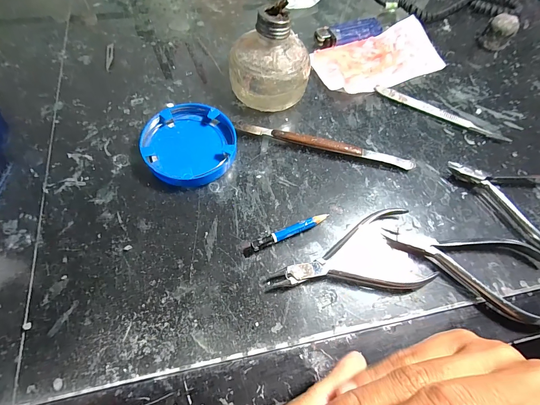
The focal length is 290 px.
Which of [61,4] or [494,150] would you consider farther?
[61,4]

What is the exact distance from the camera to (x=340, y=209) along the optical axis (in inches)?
9.65

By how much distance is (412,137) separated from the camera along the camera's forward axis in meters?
0.283

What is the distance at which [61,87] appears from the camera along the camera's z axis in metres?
0.283

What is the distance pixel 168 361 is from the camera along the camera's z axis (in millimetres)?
189

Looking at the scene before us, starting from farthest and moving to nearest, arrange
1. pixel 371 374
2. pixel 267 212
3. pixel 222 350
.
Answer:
1. pixel 267 212
2. pixel 222 350
3. pixel 371 374

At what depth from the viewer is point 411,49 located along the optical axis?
0.333 meters

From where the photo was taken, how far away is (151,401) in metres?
0.179

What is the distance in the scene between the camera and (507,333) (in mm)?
210

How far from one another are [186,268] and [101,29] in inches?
11.50

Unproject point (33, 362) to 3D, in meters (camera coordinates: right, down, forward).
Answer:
(-0.151, 0.102, 0.184)

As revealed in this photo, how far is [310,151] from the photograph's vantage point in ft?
0.880

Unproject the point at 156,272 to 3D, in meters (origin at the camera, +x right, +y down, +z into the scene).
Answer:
(-0.084, 0.051, 0.214)

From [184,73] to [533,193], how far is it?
352 millimetres

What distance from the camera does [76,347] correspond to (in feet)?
0.618

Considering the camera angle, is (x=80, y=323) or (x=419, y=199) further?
(x=419, y=199)

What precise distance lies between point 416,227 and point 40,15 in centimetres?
45.6

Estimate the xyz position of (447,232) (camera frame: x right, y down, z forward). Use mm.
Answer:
(147, 25, 240)

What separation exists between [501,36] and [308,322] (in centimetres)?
38.6

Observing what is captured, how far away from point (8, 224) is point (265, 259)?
0.647ft

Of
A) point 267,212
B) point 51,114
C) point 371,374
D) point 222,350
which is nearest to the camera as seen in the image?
point 371,374

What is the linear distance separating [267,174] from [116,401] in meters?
0.189

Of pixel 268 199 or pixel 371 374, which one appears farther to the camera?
pixel 268 199
